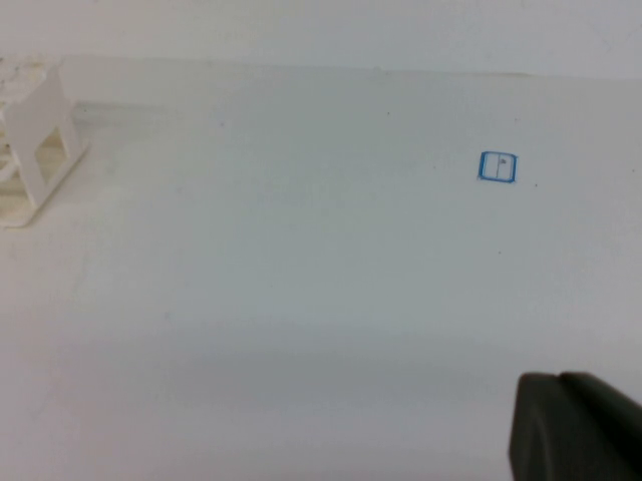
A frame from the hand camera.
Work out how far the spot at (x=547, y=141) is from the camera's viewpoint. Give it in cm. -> 48.7 centimeters
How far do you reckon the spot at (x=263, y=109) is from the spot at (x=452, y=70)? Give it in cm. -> 19.7 centimeters
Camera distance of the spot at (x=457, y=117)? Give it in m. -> 0.514 meters
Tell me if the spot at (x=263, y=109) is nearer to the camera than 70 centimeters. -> yes
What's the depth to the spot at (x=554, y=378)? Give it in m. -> 0.109 meters
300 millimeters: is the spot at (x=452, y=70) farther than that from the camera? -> yes
